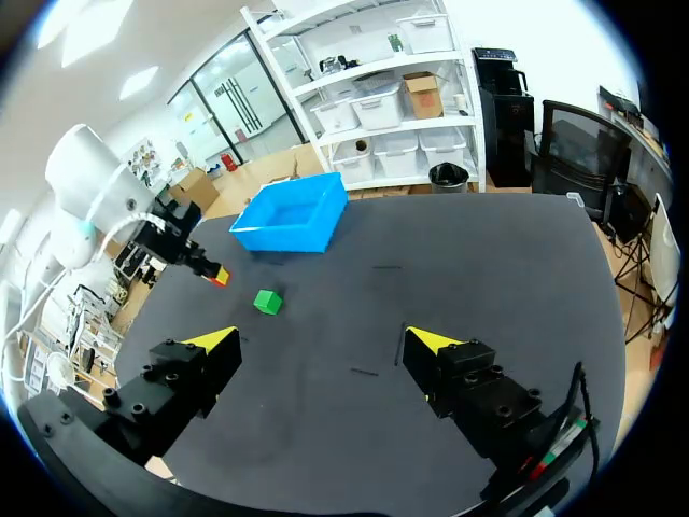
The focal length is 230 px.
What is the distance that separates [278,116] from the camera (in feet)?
10.339

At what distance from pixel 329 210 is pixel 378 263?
5.67 inches

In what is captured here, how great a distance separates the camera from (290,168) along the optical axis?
268.7 cm

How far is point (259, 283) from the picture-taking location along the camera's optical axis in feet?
1.403

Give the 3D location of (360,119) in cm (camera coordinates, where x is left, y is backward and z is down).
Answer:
(-16.8, -119.1, -79.3)

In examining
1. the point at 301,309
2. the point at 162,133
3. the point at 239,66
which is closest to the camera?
the point at 301,309

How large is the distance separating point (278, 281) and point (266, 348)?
0.431ft

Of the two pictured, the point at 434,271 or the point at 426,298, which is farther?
the point at 434,271

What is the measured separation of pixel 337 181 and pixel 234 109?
154.43 inches

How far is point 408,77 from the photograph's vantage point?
3.647 ft

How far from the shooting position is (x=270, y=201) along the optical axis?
0.576 m

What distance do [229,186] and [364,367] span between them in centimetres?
365.9

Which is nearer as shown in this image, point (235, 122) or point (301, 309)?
point (301, 309)

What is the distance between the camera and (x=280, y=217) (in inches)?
22.31

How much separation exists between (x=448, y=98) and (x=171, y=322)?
1888mm

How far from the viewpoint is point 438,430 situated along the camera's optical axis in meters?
0.163

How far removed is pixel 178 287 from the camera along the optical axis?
0.549 metres

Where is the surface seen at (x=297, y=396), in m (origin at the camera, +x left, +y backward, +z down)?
(0.044, -0.251, 0.189)

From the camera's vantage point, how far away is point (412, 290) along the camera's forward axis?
29.7cm

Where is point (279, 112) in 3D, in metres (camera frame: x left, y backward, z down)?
(0.838, -3.086, -2.223)

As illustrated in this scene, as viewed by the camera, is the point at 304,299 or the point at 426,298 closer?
the point at 426,298

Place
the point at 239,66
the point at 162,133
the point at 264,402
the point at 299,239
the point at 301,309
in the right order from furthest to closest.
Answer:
the point at 162,133 > the point at 239,66 > the point at 299,239 > the point at 301,309 > the point at 264,402

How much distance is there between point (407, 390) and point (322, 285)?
21.0 centimetres
